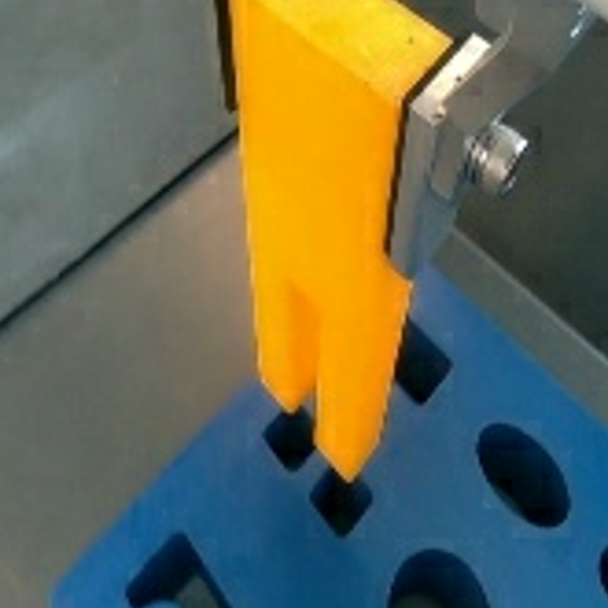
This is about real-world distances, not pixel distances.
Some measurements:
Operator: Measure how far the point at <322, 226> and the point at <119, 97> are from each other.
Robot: 0.314m
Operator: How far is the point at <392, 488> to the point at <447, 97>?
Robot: 0.189m
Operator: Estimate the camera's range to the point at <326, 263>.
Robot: 0.155m
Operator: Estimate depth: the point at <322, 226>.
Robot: 0.147m
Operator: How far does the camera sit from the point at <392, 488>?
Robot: 0.266m
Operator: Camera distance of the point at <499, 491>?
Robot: 0.311m
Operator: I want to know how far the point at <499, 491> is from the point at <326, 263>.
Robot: 0.203m
